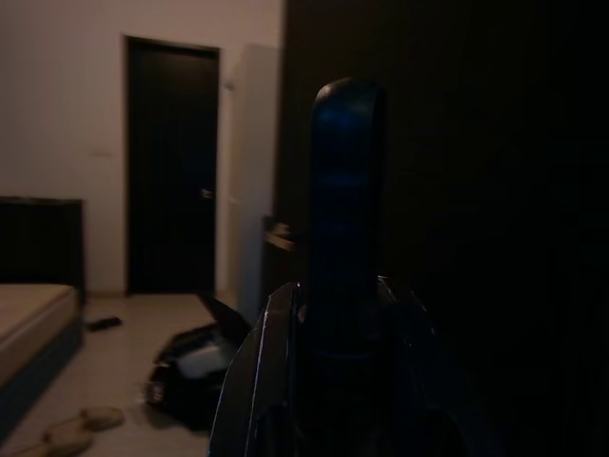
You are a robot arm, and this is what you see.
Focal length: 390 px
The estimated depth of point (361, 187) from the camera is seven centimetres.
As the crow flies, point (366, 437) to point (253, 396) is three centimetres.
The Euclidean distance from point (377, 327) to point (287, 330) measures two centimetres.
Relative to the camera, point (339, 193) sits at a depth of seven centimetres.
The camera sees point (359, 314) at a depth of eight centimetres.
The camera sees point (287, 330) at a depth of eight centimetres.
